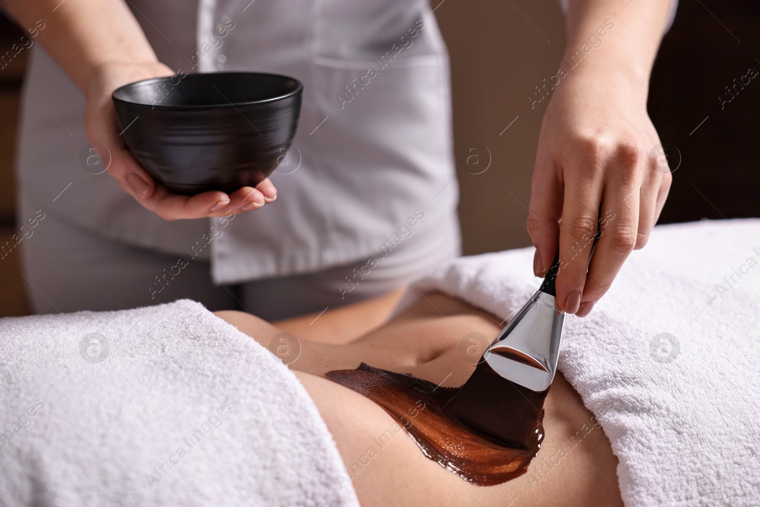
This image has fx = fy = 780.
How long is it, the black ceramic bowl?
Approximately 10.7 cm.

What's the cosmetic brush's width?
Approximately 4.6 cm.

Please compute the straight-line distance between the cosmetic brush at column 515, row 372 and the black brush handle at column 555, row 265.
Approximately 7.4 cm.

